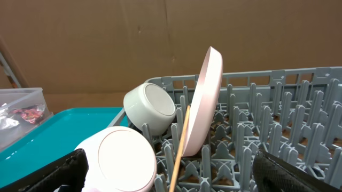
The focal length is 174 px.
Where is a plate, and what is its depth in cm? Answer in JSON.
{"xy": [205, 101], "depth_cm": 20.2}
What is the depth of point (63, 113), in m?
0.572
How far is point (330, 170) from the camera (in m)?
0.212
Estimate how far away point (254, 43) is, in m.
0.518
